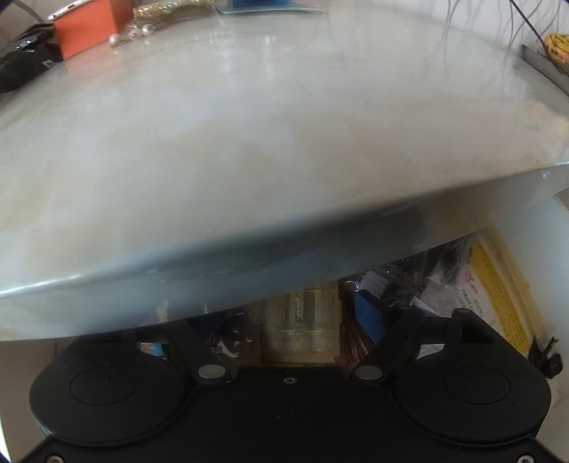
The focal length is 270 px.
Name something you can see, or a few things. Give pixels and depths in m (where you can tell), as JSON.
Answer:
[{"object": "pale marble tabletop", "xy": [270, 135]}, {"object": "yellow sheet", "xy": [498, 285], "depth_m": 0.197}]

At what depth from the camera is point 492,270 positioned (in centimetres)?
20.6
